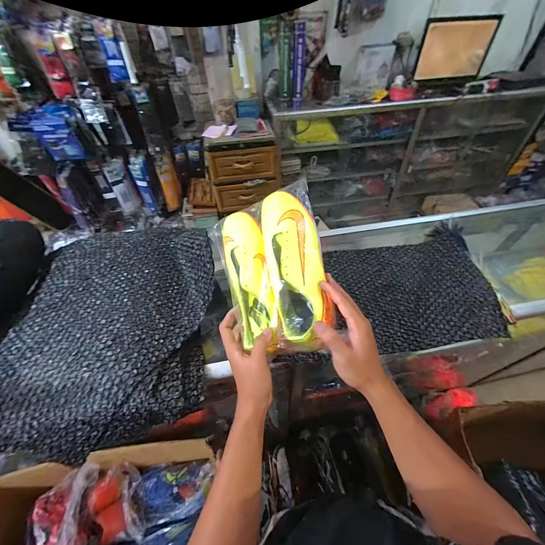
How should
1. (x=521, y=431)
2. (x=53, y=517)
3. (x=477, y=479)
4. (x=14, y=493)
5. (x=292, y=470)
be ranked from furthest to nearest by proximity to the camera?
(x=292, y=470), (x=521, y=431), (x=14, y=493), (x=53, y=517), (x=477, y=479)

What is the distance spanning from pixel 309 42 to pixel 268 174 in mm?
841

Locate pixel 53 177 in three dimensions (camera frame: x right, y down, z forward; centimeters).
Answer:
(-146.0, -63.3, 168.8)

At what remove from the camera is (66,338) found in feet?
1.596

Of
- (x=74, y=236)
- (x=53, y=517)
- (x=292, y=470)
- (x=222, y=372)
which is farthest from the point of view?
(x=74, y=236)

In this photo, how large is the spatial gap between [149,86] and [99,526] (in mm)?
1923

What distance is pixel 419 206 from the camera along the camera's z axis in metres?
2.206

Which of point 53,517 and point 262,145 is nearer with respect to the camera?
point 53,517

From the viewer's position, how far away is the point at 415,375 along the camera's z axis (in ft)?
4.333

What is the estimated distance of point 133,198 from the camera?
189.8cm

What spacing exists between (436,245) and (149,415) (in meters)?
0.784

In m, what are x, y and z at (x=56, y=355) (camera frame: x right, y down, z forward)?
(-0.397, 0.152, 0.465)

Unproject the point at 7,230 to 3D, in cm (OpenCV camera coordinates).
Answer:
(-64.4, -10.2, 61.6)

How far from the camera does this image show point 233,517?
31.8 centimetres

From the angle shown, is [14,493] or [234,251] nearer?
[234,251]

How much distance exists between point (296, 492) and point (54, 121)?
2.233m

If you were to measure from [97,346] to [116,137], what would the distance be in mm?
1604

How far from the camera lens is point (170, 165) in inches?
70.03

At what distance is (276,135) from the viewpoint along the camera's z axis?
1.581m

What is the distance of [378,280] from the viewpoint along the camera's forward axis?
65.3 centimetres

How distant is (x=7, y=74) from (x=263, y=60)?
1411 mm

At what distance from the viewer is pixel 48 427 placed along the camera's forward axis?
0.407 metres

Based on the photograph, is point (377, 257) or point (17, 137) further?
point (17, 137)
